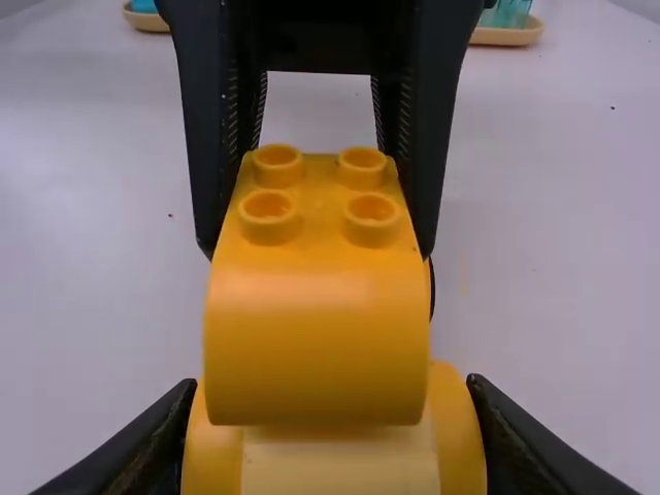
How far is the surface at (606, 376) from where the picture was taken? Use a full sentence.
The image puts the surface at (606, 376) at a depth of 12.0 centimeters.
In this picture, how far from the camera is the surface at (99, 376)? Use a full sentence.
The distance between the lens and the surface at (99, 376) is 11.4 centimeters.
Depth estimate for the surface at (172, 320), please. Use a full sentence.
The scene depth at the surface at (172, 320) is 12.9 centimeters.
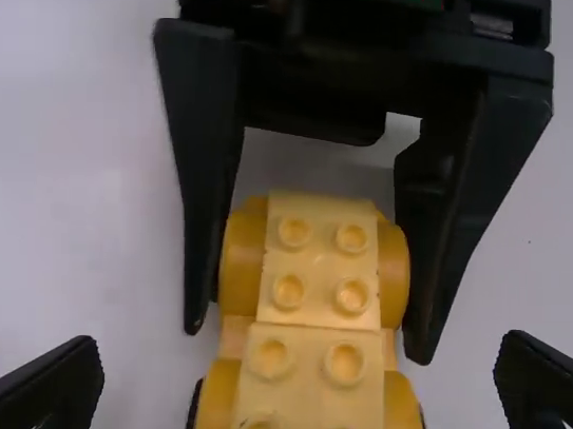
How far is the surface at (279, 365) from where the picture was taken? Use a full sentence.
The image puts the surface at (279, 365) at a depth of 9.9 centimeters.
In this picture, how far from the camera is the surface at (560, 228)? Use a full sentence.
The distance between the lens and the surface at (560, 228) is 17.1 centimeters.
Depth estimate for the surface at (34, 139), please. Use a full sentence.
The scene depth at the surface at (34, 139) is 16.9 centimeters.
